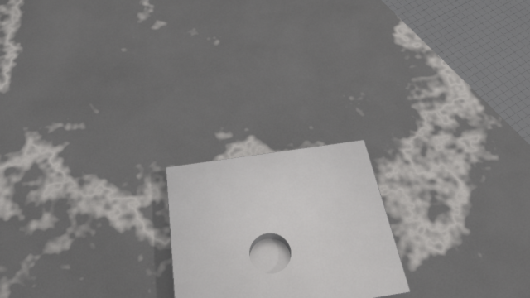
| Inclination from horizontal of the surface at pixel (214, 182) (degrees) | 0° |
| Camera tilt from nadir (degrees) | 30° |
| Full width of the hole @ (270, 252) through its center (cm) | 2.1 cm |
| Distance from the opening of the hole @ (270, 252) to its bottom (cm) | 0.8 cm |
